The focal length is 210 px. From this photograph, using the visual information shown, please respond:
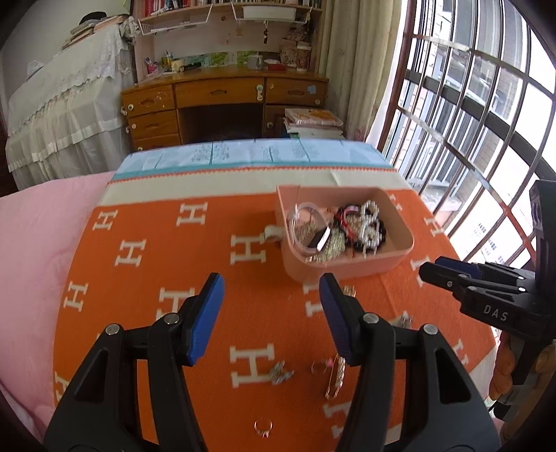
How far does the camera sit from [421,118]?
681 mm

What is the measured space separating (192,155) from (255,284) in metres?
0.33

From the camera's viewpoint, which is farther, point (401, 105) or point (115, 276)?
point (401, 105)

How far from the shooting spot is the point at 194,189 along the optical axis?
1.148 feet

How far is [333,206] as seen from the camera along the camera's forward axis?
1.071 feet

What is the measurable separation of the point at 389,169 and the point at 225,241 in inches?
16.02

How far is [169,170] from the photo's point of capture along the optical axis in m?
0.39

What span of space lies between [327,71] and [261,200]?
111.0 cm

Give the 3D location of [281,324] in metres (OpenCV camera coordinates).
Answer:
(0.011, 0.113, 0.208)

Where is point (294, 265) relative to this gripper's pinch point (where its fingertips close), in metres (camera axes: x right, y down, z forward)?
(0.025, 0.017, 0.097)

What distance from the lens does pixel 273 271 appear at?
254 mm

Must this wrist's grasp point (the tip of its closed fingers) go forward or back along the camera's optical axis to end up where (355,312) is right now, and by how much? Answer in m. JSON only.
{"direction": "back", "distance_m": 0.054}

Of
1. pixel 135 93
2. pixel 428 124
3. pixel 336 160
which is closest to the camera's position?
pixel 336 160

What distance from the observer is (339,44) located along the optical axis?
2.727 ft

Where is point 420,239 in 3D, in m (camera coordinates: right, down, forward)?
(0.251, 0.037, 0.296)

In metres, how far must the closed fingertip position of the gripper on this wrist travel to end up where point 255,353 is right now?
0.12

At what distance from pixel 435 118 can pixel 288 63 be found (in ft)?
3.36

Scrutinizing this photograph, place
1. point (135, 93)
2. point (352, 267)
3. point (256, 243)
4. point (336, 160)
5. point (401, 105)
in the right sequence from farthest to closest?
point (135, 93)
point (401, 105)
point (336, 160)
point (256, 243)
point (352, 267)

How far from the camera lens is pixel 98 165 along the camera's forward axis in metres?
1.00

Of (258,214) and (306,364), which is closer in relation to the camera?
(306,364)

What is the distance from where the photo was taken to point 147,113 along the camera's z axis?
966mm

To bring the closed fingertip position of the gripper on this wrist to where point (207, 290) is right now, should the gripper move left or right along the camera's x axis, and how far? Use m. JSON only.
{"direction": "left", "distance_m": 0.030}

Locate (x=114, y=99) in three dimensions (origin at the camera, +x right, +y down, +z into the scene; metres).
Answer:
(-0.947, -0.715, 0.871)

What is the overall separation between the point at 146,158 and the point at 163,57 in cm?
133.4

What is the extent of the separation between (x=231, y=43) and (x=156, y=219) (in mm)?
1530

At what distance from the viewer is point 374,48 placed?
1.736 feet

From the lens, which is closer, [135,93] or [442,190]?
[135,93]
